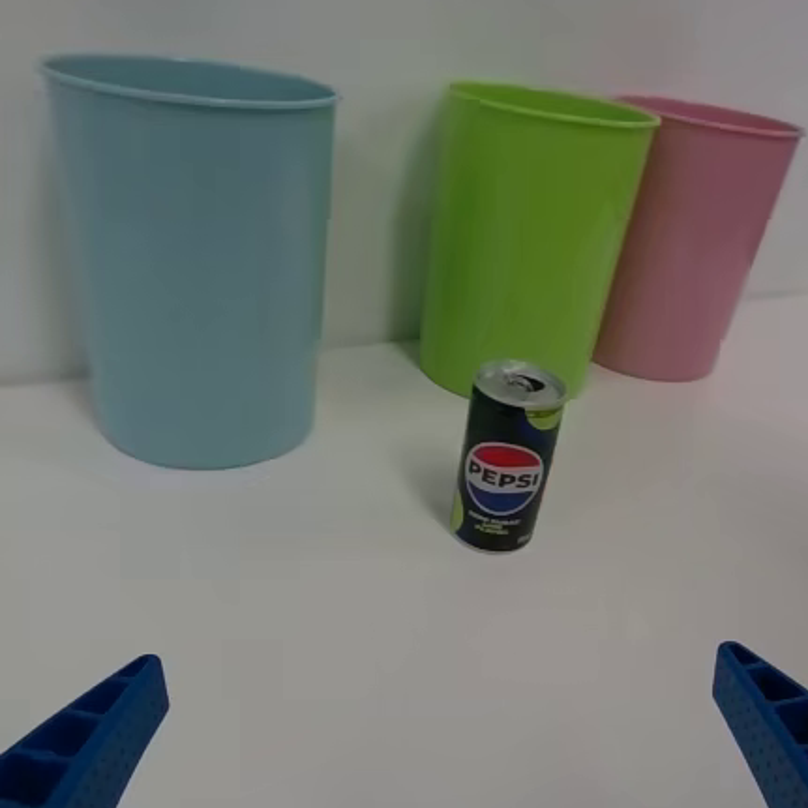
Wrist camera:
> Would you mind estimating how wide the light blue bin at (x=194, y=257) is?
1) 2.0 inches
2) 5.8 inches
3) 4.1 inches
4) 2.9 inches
2
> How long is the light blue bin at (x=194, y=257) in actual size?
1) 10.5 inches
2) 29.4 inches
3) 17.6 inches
1
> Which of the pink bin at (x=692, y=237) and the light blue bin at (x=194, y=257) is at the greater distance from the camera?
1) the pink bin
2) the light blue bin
1
